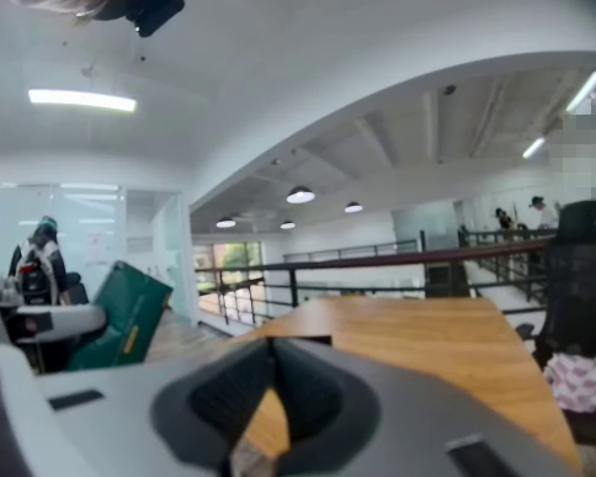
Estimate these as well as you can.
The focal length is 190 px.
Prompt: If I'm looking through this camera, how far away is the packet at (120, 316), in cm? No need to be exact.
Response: 14 cm

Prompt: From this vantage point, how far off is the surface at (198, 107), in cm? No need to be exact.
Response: 249 cm

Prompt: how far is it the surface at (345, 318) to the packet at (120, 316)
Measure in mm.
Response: 856 mm

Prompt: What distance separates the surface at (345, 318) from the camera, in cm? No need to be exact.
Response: 83 cm

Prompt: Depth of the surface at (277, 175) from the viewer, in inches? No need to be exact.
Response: 226 in

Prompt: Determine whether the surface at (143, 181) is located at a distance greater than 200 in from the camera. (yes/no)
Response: no

